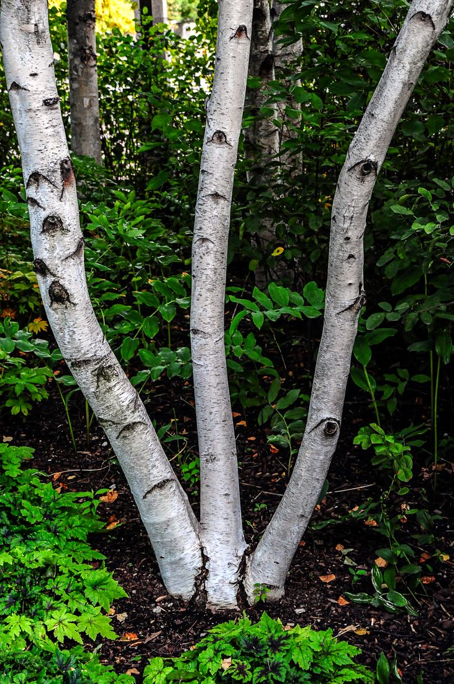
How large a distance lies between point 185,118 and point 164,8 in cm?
229

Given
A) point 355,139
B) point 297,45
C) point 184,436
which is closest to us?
point 355,139

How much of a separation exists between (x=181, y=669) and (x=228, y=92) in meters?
1.84

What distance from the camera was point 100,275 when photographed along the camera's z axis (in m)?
4.16

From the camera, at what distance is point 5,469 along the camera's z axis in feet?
8.76

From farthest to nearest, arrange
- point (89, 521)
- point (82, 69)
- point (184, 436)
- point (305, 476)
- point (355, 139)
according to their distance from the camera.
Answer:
point (82, 69), point (184, 436), point (89, 521), point (305, 476), point (355, 139)

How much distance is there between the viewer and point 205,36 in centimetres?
591

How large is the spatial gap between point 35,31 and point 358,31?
4.47ft

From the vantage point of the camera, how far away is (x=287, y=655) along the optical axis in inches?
76.4

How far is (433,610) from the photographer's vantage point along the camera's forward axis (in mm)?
2248

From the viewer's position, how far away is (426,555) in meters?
2.48

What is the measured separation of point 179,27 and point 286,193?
682 inches

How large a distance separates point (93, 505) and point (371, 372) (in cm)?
161

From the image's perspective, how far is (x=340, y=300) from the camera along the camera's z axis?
1912 mm

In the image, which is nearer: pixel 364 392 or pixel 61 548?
pixel 61 548

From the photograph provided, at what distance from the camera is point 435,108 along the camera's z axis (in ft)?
9.14

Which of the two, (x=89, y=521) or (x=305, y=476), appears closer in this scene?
(x=305, y=476)

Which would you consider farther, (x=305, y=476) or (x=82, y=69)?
(x=82, y=69)

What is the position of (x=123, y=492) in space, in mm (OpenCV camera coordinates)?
(-496, 717, 2947)

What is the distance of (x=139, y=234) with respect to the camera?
2902 millimetres

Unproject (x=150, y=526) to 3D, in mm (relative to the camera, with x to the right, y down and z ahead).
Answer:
(-275, 664, 2217)

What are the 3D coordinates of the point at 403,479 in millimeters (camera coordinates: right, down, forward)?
(685, 534, 2395)

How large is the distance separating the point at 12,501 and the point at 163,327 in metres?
1.67
